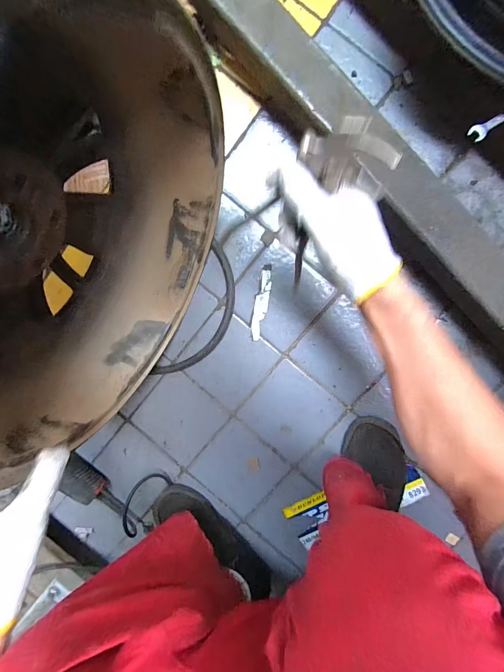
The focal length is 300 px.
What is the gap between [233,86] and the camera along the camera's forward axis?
50.6cm

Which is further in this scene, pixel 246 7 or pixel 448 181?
pixel 448 181

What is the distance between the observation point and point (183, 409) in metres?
0.584

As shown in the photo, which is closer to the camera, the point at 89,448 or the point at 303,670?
the point at 303,670

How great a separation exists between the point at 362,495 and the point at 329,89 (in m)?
0.543

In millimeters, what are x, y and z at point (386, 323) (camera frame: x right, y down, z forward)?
(134, -13, 300)

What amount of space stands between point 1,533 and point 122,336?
0.301m

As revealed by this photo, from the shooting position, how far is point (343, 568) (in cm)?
19.7

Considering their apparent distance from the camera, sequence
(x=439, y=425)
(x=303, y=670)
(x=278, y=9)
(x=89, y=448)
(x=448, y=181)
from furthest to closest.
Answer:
(x=89, y=448)
(x=448, y=181)
(x=278, y=9)
(x=439, y=425)
(x=303, y=670)

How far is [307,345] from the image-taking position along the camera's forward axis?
1.789 feet

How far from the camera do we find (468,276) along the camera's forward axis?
1.378ft

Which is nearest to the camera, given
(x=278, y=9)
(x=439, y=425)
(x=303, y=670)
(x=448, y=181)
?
(x=303, y=670)

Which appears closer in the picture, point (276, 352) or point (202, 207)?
point (202, 207)

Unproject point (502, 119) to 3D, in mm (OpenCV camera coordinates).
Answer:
(327, -283, 394)

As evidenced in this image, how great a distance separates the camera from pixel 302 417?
55.4cm

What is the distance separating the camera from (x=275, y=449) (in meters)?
0.567

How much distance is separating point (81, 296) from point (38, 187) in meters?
0.206

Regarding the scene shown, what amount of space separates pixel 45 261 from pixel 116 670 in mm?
421

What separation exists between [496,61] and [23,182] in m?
0.584

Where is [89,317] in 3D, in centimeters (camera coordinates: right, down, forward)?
(-27.6, -3.2, 50.8)

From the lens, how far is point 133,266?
1.735ft

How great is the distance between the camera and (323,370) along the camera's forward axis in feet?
1.795

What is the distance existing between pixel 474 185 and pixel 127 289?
59.4cm
